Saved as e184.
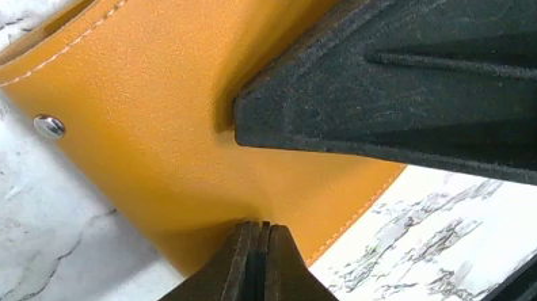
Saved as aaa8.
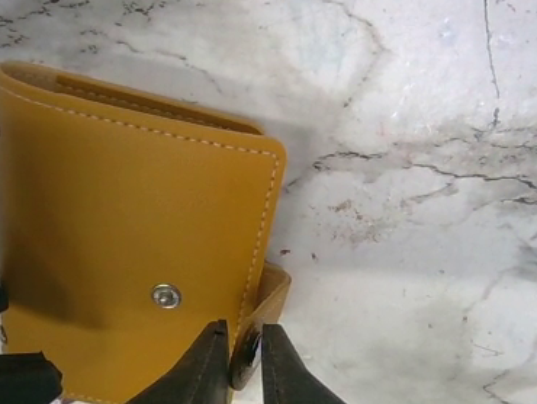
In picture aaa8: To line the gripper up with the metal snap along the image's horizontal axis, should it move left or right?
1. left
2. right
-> 1
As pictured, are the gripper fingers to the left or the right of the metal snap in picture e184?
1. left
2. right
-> 2
